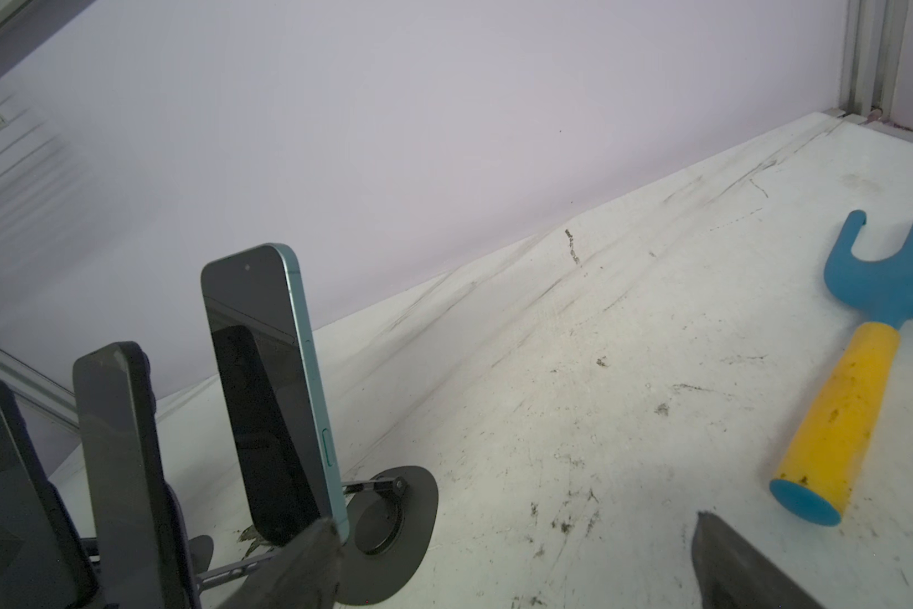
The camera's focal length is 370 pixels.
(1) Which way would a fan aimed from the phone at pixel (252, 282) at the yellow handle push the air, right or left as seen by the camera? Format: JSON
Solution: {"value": "right"}
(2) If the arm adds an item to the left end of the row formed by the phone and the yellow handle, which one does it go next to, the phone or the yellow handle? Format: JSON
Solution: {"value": "the phone"}
